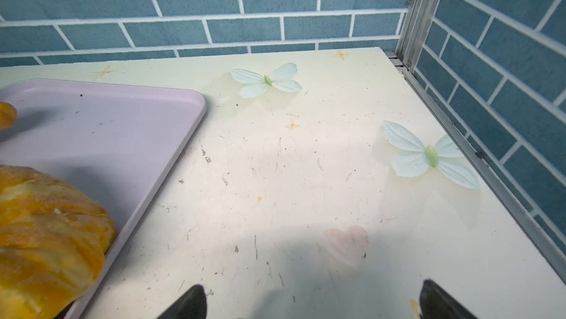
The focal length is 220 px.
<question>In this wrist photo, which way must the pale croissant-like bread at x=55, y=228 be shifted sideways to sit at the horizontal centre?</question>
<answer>Right.</answer>
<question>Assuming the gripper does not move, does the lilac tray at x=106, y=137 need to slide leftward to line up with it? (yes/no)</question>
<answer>No.</answer>
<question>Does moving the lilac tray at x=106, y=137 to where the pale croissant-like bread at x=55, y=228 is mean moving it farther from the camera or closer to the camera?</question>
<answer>Closer.</answer>
